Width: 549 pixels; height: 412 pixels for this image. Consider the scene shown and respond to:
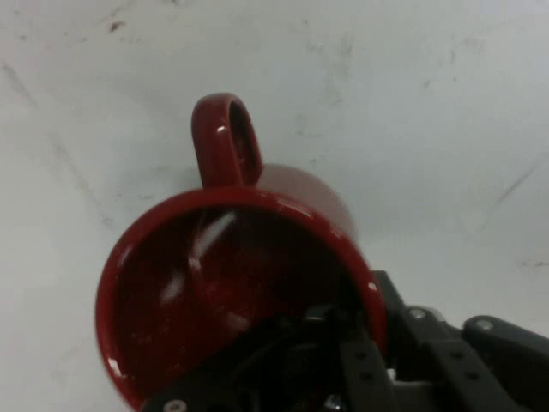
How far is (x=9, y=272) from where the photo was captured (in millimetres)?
305

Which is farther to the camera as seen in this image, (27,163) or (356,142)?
(27,163)

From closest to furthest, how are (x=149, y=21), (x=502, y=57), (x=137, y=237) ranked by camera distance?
1. (x=137, y=237)
2. (x=502, y=57)
3. (x=149, y=21)

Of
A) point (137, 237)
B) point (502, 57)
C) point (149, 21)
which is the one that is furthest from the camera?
point (149, 21)

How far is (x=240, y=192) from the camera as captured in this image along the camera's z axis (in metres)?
0.147

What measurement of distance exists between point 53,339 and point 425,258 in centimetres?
21.3

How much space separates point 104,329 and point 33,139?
175 millimetres

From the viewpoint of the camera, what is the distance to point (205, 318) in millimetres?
209

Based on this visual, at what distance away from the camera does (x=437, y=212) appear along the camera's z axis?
0.831ft

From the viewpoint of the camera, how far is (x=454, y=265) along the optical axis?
253 millimetres

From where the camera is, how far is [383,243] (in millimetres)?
259

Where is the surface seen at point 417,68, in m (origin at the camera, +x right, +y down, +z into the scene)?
(0.068, -0.066, 0.251)

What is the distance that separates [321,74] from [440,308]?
13.0cm

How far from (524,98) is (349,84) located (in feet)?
0.265

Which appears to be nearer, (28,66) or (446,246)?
(446,246)

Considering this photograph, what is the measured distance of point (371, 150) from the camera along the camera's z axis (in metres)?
0.258

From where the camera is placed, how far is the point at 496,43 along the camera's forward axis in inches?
9.60

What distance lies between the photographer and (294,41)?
26.3cm

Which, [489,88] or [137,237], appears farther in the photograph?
[489,88]

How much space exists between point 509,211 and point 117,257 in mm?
182

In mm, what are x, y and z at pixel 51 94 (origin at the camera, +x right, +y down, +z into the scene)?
(-125, -62, 293)

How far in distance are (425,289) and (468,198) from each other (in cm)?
4.9

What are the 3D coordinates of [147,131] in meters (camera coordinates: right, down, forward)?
(-0.069, -0.040, 0.282)
